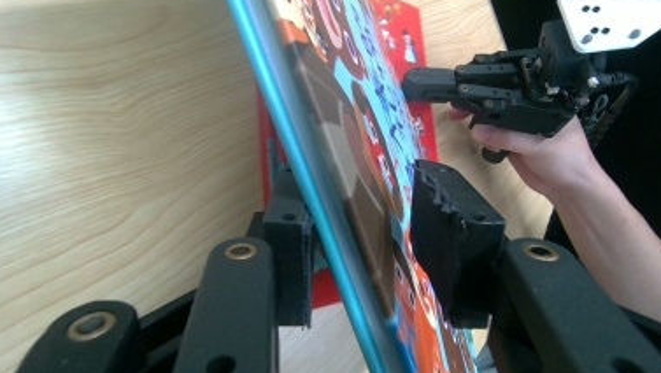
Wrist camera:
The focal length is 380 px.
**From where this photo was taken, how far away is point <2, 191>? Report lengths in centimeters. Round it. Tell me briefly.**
Point <2, 191> has a depth from the camera of 16 centimeters.

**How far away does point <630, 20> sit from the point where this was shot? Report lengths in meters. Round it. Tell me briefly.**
In this image, the depth of point <630, 20> is roughly 0.25 meters.

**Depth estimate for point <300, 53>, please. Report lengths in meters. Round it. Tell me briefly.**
The range from the camera to point <300, 53> is 0.08 meters.

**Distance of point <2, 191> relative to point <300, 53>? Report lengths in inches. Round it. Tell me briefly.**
From point <300, 53> to point <2, 191> it is 6 inches.

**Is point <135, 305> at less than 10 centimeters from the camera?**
no

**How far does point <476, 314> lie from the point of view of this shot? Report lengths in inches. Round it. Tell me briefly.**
From the lens, point <476, 314> is about 3 inches away.

